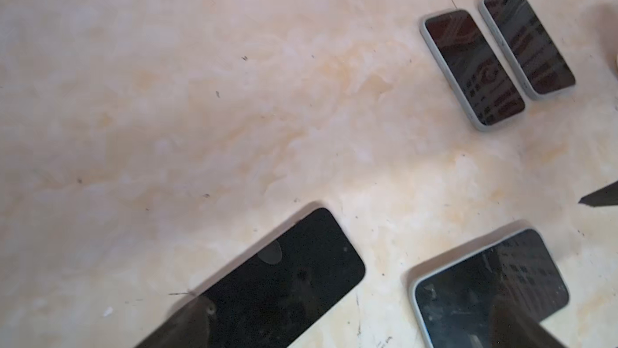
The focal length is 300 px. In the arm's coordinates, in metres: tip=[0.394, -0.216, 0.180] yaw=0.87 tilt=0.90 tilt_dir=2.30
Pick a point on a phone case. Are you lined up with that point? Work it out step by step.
Phone case: at (480, 126)
Going straight down, the gripper lands at: (312, 303)
Offset right in the image ≈ 0.177 m
Offset up in the image ≈ 0.162 m
Image right, in the arm's axes = (cos(yaw), sin(yaw)) = (cos(0.87), sin(0.87)) = (0.645, 0.764)
Image up, in the arm's axes = (-sin(yaw), cos(yaw)) = (-0.764, 0.645)
Move = offset right · image right + offset up · image up = 0.177 · (0.645, 0.764) + 0.162 · (-0.764, 0.645) = (-0.010, 0.240) m
New position = tip + move = (0.394, -0.216) + (-0.010, 0.240) = (0.384, 0.024) m
Length of the move = √((-0.010)² + 0.240²) = 0.240 m
Lined up (within 0.02 m)? 0.240 ≥ 0.02, so no
